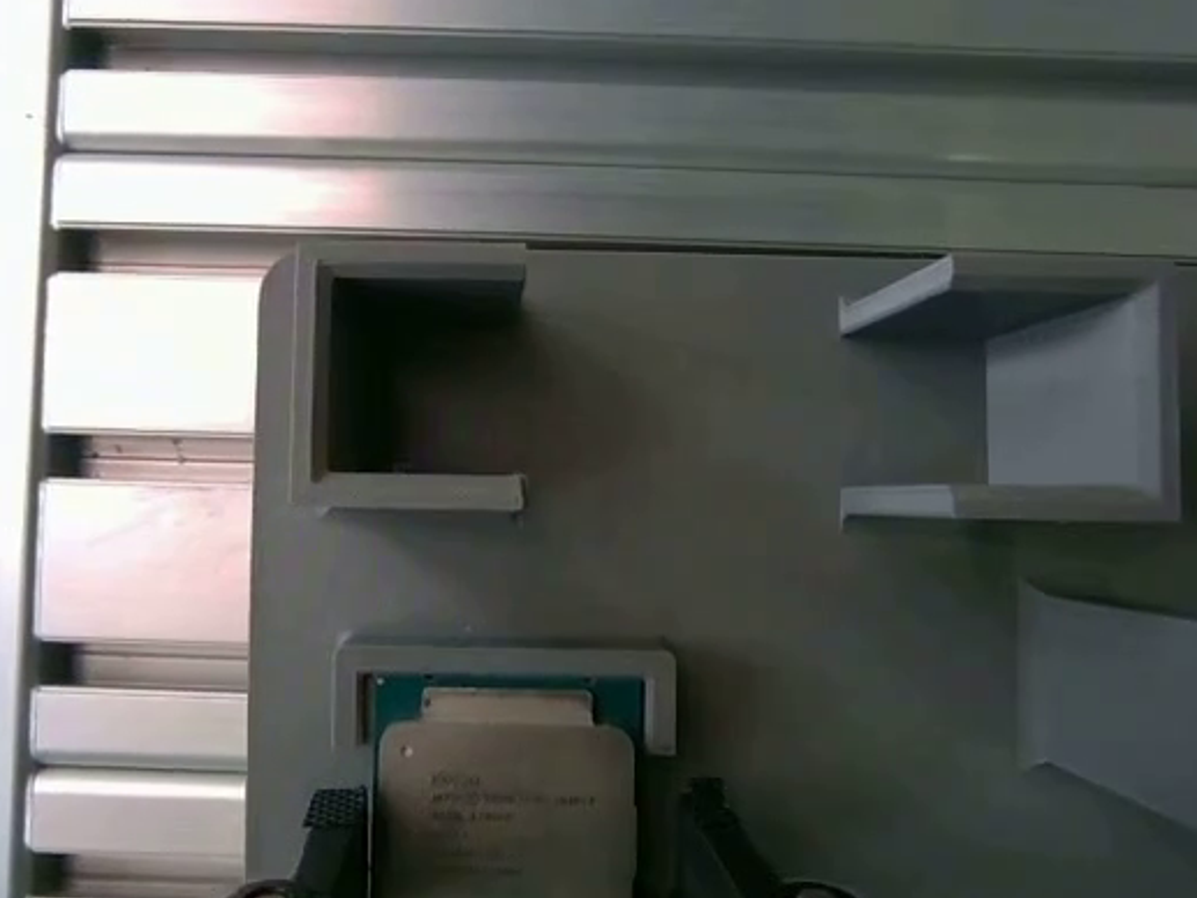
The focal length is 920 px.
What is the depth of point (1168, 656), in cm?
13.6
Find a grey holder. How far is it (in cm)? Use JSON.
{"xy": [1075, 334], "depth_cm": 14.5}
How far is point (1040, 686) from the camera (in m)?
0.164
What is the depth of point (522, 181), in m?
0.177
